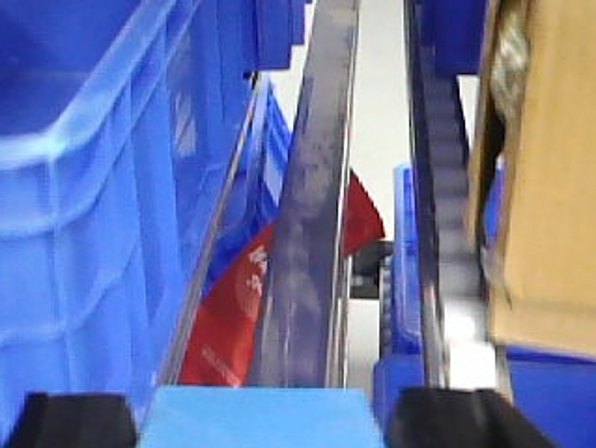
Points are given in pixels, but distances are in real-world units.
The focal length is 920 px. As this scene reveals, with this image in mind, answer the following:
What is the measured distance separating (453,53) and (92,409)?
64.8 cm

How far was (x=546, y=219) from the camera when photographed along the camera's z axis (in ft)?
1.31

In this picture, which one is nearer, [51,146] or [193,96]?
[51,146]

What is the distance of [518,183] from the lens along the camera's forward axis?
1.285 feet

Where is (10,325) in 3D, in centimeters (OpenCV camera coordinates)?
(-10.2, 3.6, 32.8)

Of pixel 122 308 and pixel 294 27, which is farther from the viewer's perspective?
pixel 294 27

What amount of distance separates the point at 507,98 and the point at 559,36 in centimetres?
3.3

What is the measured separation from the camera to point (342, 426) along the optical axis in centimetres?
10.4

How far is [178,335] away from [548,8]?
24.8 cm

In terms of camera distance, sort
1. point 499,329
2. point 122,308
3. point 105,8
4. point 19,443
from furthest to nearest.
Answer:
1. point 105,8
2. point 499,329
3. point 122,308
4. point 19,443

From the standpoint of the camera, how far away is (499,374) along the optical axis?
0.45 metres

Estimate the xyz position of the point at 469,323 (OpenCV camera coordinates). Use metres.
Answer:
(0.085, 0.050, 0.474)

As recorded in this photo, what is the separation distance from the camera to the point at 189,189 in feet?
1.68

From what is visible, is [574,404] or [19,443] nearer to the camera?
[19,443]

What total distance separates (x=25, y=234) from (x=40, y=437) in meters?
0.21

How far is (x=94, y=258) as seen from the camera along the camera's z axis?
340mm

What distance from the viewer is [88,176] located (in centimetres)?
31.6

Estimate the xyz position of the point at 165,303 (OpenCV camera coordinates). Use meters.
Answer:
(-0.064, 0.039, 0.451)

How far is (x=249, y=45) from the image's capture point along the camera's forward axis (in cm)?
68.1

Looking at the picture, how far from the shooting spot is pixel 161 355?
0.45 meters

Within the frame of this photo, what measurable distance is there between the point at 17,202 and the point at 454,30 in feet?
1.59

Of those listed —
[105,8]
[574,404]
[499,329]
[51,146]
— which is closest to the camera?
[51,146]

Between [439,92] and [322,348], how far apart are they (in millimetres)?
321
